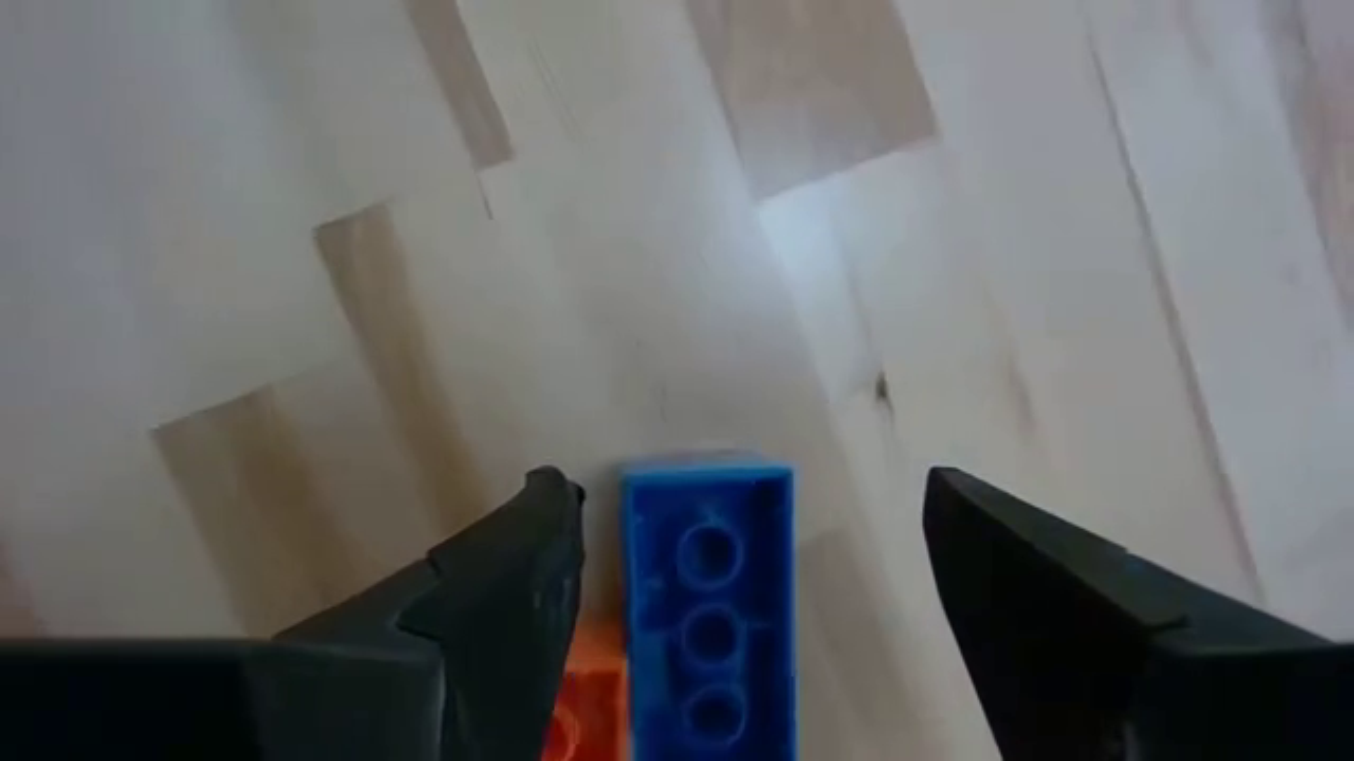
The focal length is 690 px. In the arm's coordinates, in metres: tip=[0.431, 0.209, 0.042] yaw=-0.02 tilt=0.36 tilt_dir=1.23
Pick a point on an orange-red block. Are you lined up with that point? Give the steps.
Orange-red block: at (582, 709)
Where the gripper would land: (729, 480)
Offset right in the picture ≈ -0.027 m
Offset up in the picture ≈ -0.043 m
Picture right, in the arm's axes = (cos(yaw), sin(yaw)) = (cos(-0.02), sin(-0.02)) = (1.000, -0.020)
Picture up, in the arm's axes = (-sin(yaw), cos(yaw)) = (0.020, 1.000)
Move = offset right * picture right + offset up * picture up = -0.027 * (1.000, -0.020) + (-0.043) * (0.020, 1.000) = (-0.028, -0.042) m
New position = tip + move = (0.431, 0.209) + (-0.028, -0.042) = (0.403, 0.167) m
Distance to move = sqrt((-0.028)^2 + (-0.042)^2) = 0.050 m
Lined up (within 0.02 m)? 0.050 >= 0.02, so no
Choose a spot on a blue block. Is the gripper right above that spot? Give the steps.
Blue block: at (709, 603)
Where the gripper would land: (729, 480)
Offset right in the picture ≈ -0.004 m
Offset up in the picture ≈ -0.023 m
Picture right, in the arm's axes = (cos(yaw), sin(yaw)) = (cos(-0.02), sin(-0.02)) = (1.000, -0.020)
Picture up, in the arm's axes = (-sin(yaw), cos(yaw)) = (0.020, 1.000)
Move = offset right * picture right + offset up * picture up = -0.004 * (1.000, -0.020) + (-0.023) * (0.020, 1.000) = (-0.004, -0.023) m
New position = tip + move = (0.431, 0.209) + (-0.004, -0.023) = (0.427, 0.186) m
Distance to move = sqrt((-0.004)^2 + (-0.023)^2) = 0.023 m
Lined up (within 0.02 m)? 0.023 >= 0.02, so no
